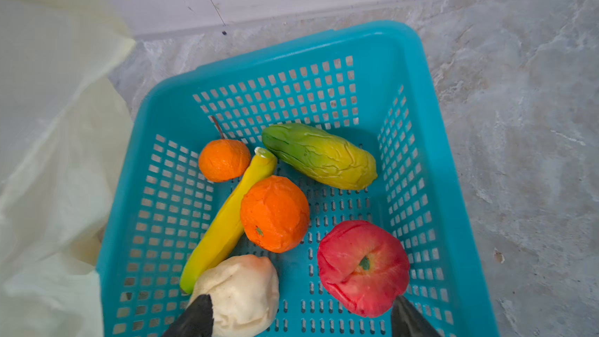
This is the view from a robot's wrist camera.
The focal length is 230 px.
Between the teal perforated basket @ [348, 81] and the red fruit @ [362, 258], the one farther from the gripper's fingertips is the teal perforated basket.
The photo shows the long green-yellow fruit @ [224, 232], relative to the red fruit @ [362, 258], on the left.
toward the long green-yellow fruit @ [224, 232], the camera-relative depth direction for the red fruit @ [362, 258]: farther
